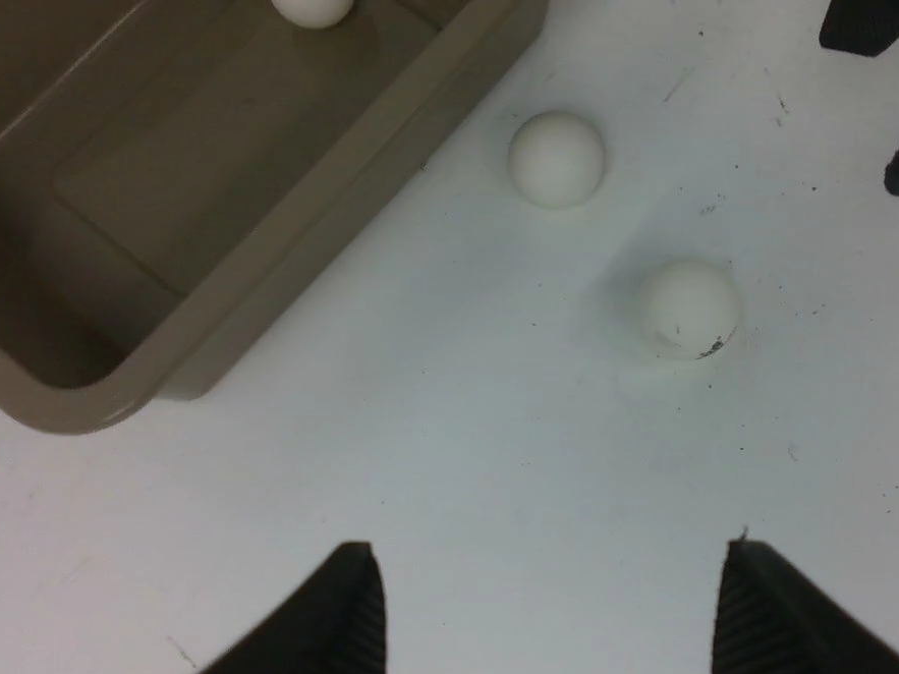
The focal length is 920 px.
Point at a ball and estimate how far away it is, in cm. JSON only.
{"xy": [555, 151], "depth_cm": 38.0}
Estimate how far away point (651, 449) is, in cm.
37.3
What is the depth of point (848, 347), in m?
0.382
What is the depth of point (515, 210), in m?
0.412
